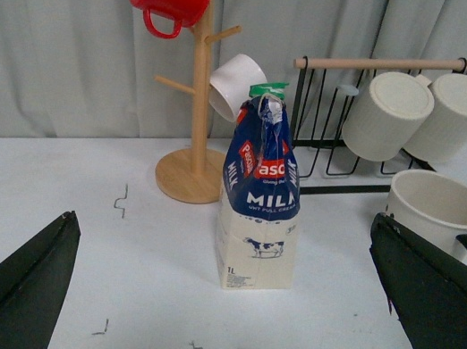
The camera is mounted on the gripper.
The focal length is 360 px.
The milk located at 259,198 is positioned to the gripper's right.
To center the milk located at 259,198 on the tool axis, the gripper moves 2.1 in to the right and 4.7 in down.
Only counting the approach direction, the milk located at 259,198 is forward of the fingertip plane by 6.1 in.
